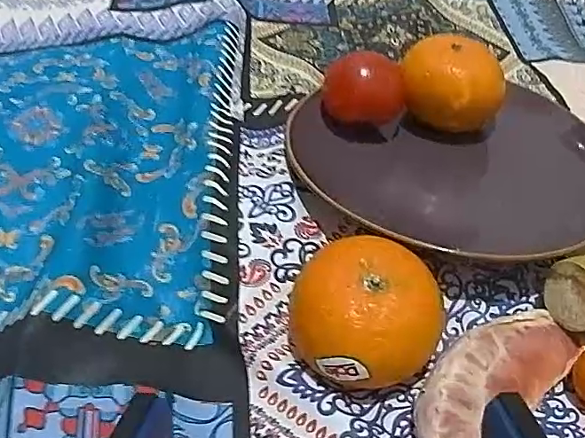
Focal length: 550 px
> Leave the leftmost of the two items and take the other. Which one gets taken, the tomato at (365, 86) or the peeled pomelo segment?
the peeled pomelo segment
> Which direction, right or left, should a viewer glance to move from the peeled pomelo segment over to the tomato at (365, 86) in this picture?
left
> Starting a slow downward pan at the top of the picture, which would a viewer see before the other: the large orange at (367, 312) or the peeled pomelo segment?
the large orange
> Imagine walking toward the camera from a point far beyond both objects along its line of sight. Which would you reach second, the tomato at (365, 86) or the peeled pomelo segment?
the peeled pomelo segment
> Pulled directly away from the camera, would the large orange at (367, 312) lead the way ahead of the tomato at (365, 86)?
no
